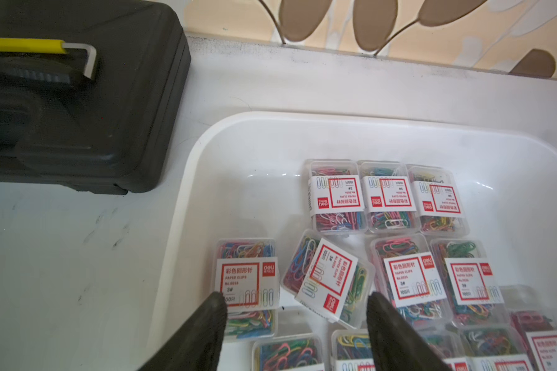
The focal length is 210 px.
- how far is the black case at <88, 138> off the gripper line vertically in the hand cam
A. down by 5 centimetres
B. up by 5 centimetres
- B
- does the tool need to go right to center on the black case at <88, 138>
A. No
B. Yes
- A
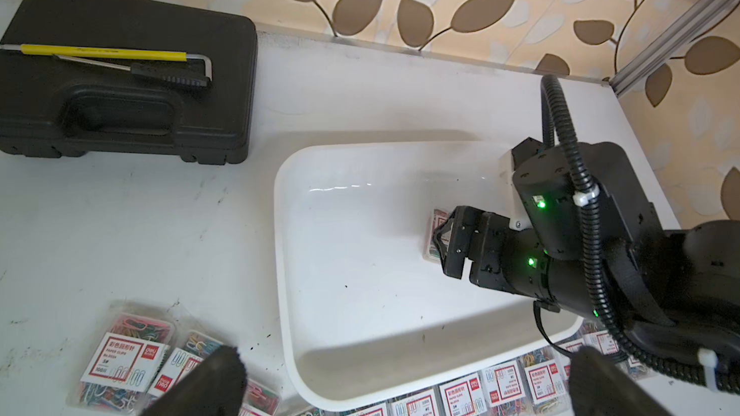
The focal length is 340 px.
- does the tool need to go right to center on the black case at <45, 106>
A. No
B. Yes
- A
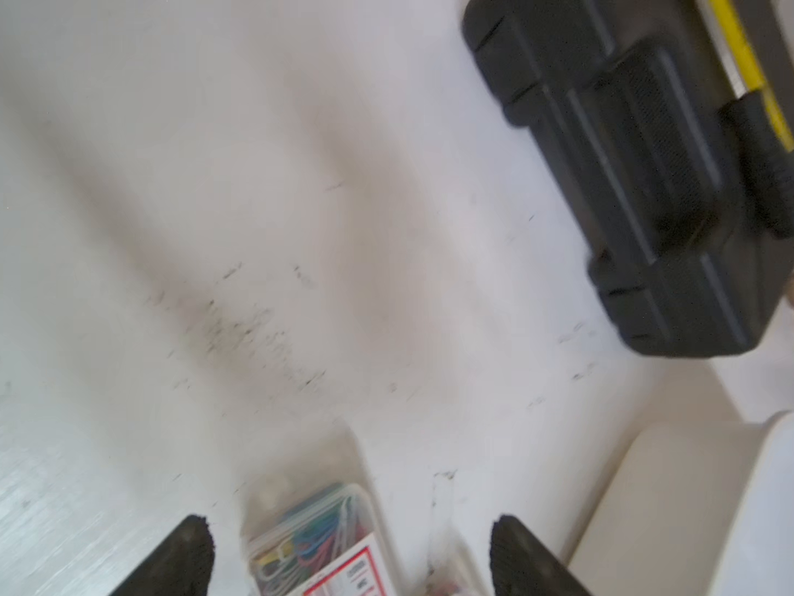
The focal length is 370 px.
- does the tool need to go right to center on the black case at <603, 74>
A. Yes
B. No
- A
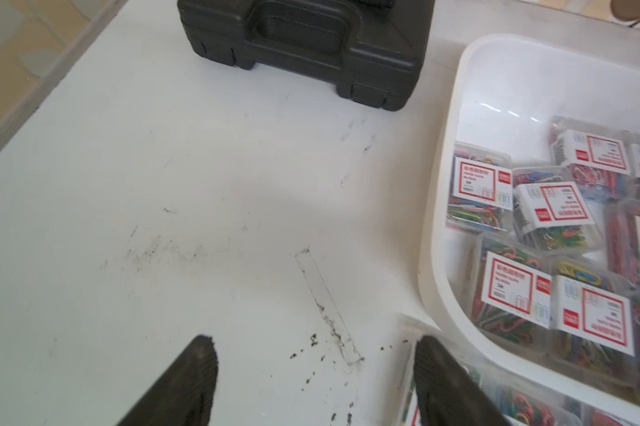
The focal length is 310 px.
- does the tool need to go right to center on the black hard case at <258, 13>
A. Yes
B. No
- B
